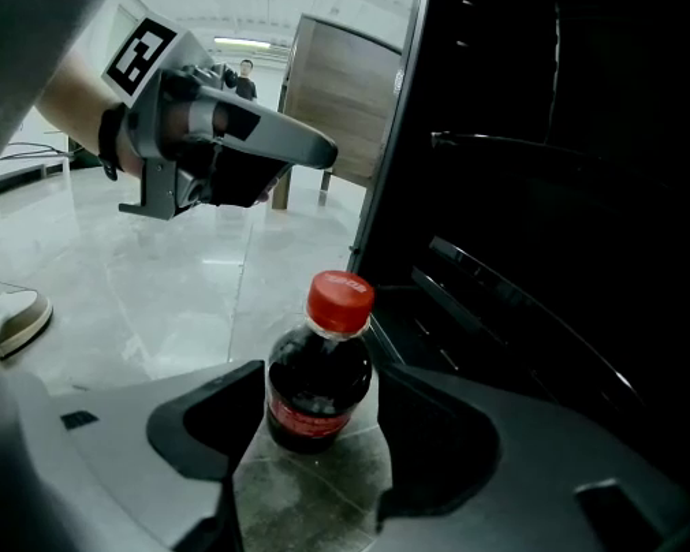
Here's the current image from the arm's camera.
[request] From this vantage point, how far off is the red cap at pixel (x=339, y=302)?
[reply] 9.2 centimetres
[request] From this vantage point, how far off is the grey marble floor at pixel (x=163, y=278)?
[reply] 28.1 centimetres
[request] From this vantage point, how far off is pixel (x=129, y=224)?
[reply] 39.2 centimetres
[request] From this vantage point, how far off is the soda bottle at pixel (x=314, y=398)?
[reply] 9.1 centimetres
